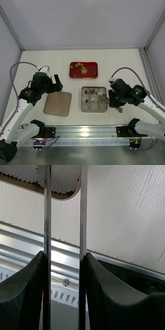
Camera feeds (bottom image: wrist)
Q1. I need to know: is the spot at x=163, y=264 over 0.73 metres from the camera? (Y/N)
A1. N

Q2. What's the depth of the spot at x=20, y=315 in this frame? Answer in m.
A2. Close to 0.06 metres.

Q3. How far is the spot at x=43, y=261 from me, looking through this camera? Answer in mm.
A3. 123 millimetres, roughly.

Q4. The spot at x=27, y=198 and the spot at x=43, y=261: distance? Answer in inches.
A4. The distance is about 8 inches.

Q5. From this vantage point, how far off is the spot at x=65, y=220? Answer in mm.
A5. It's about 303 millimetres away.

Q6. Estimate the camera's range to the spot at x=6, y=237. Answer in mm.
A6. Roughly 330 millimetres from the viewpoint.

